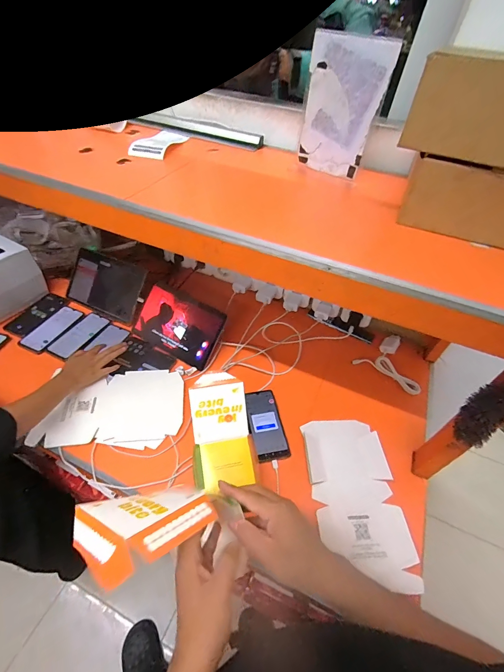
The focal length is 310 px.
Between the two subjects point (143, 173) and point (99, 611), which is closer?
point (143, 173)

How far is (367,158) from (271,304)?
17.53 inches

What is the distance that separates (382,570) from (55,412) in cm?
75.1

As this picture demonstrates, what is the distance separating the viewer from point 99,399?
746 mm

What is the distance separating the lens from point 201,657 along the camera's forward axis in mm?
309

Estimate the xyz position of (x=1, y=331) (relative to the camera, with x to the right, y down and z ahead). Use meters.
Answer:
(-0.724, -0.012, 0.896)

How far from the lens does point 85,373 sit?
0.747 meters

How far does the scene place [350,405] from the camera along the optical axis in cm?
80.6

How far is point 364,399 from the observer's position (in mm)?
800

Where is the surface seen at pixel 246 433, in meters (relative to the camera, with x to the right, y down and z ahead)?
(-0.012, 0.196, 0.625)

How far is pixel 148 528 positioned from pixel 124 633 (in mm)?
1191

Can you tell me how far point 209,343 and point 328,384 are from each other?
1.098 feet

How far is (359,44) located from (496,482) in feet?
5.921

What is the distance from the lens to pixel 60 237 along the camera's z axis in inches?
41.69

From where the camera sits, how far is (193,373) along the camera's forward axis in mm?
822

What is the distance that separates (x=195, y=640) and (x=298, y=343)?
2.215 feet

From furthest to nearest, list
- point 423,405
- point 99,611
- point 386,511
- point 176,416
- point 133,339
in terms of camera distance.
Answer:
1. point 99,611
2. point 133,339
3. point 423,405
4. point 176,416
5. point 386,511

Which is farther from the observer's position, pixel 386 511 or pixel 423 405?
pixel 423 405

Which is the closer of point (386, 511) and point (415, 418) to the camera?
point (386, 511)

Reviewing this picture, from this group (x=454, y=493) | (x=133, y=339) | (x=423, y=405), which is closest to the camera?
(x=423, y=405)

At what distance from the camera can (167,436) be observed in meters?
0.697

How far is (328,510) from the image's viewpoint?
61.0 centimetres

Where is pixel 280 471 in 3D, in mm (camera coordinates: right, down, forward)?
(61, 291, 668)
